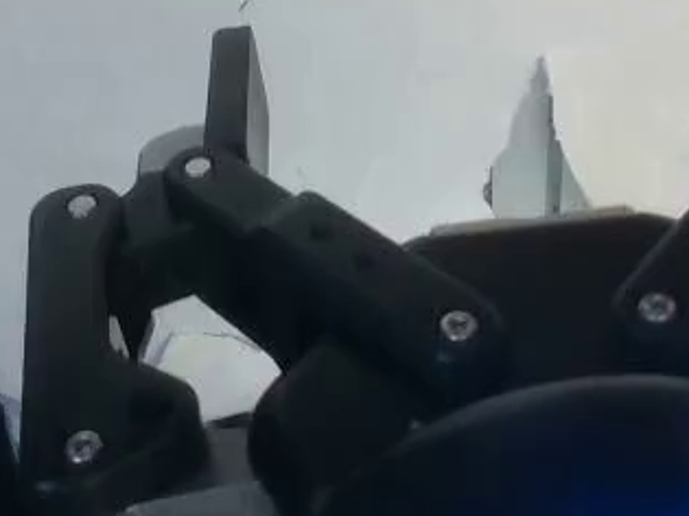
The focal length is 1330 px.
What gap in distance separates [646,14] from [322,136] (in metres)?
0.188

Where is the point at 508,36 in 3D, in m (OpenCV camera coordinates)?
(0.085, -0.115, 0.682)

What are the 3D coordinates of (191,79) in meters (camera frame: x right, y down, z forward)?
(-0.082, -0.096, 0.708)

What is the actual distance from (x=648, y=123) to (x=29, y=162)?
0.348 metres

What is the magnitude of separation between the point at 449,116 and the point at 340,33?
0.085 m

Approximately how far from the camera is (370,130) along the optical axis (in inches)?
29.00

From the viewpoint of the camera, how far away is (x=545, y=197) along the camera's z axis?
2.536 feet

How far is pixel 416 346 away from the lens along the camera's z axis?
0.138 m

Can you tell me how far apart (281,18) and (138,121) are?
11.2 cm

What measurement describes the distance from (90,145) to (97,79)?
0.053 m

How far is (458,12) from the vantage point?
0.669 metres

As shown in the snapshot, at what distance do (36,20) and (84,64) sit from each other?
1.42 inches

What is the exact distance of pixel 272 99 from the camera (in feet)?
2.356

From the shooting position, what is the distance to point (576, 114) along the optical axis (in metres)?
0.707

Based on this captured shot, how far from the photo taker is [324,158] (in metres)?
0.756

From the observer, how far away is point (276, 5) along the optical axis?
0.667m

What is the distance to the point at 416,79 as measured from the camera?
70.6cm

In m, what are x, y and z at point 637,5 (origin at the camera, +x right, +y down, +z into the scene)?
(0.147, -0.127, 0.666)
